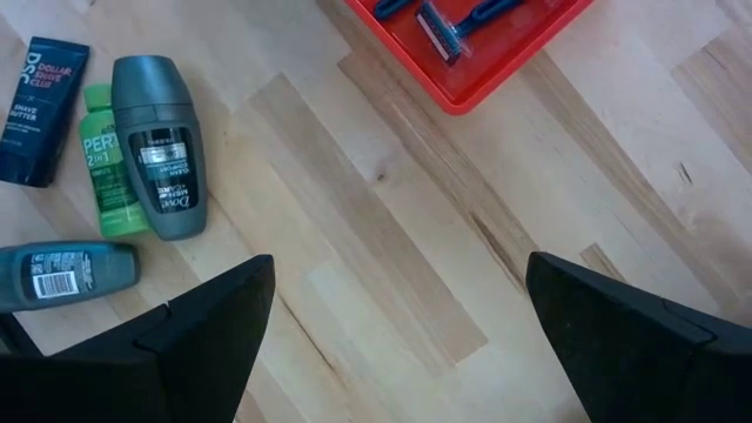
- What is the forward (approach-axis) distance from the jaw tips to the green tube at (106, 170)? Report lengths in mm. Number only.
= 134
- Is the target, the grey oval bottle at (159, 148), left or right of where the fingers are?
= left
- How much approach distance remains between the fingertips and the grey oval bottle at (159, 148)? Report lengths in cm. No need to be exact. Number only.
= 12
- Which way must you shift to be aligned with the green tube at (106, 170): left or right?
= left
